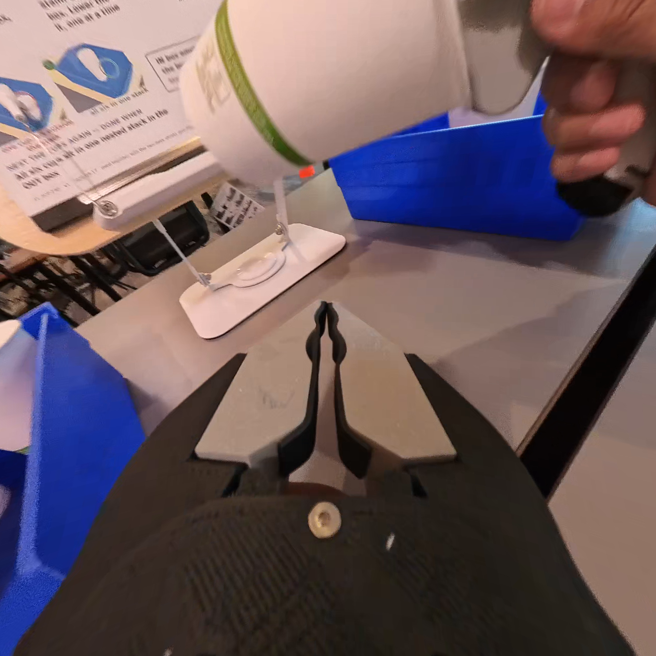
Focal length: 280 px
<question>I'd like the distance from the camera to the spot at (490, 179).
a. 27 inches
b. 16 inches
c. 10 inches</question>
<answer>c. 10 inches</answer>
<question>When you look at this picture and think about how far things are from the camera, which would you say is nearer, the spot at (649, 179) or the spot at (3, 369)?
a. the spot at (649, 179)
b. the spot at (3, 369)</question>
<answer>a. the spot at (649, 179)</answer>
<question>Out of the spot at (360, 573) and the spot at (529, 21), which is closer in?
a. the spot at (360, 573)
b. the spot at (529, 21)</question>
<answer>a. the spot at (360, 573)</answer>
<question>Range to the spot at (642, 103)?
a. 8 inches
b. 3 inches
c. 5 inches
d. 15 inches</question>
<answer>c. 5 inches</answer>
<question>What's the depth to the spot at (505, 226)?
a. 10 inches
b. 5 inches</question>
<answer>a. 10 inches</answer>
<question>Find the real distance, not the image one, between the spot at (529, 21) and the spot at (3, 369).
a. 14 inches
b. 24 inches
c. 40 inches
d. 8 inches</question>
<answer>a. 14 inches</answer>
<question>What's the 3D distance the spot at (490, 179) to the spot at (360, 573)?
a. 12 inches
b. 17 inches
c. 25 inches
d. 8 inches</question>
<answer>a. 12 inches</answer>
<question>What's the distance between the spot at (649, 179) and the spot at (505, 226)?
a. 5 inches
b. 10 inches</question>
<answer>a. 5 inches</answer>
